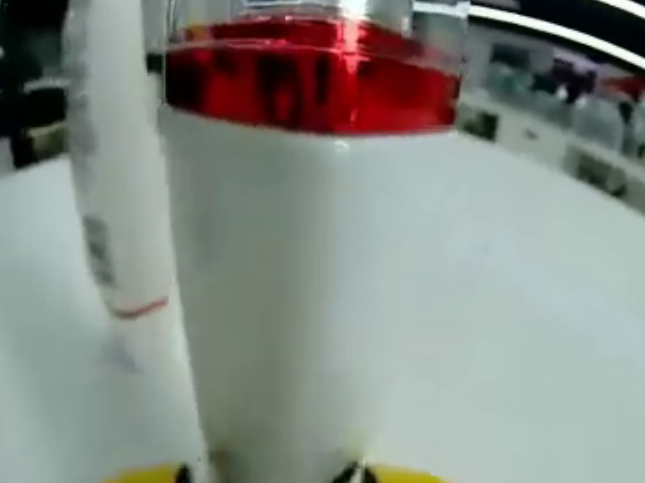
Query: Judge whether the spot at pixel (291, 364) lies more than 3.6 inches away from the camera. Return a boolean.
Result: false
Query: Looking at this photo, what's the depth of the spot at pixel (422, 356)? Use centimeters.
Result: about 18.3 centimeters
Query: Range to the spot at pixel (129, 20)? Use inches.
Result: about 4.0 inches
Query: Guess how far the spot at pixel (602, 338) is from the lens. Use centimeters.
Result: about 21.6 centimeters
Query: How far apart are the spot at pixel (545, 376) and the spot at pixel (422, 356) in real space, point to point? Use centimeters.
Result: about 7.5 centimeters
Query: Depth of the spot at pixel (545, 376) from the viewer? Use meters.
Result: about 0.178 meters
